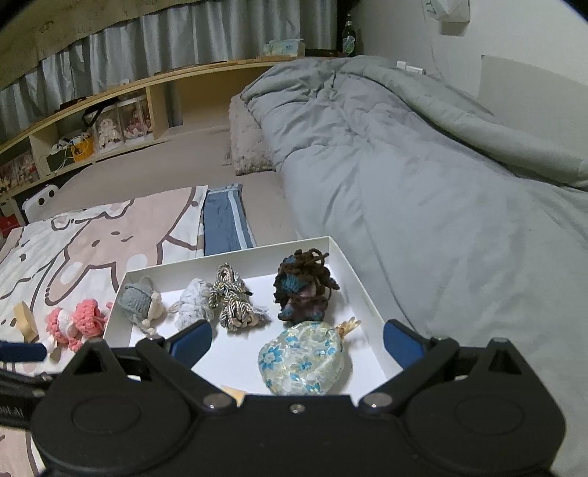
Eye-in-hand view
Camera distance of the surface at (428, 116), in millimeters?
Roughly 530 mm.
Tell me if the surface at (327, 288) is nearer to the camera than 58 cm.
Yes.
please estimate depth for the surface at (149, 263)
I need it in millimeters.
Roughly 428 mm.
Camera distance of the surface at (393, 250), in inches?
Roughly 12.2 in.
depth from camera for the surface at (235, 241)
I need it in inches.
Roughly 18.7 in.
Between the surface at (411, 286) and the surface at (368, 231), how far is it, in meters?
Roughly 0.113 m.
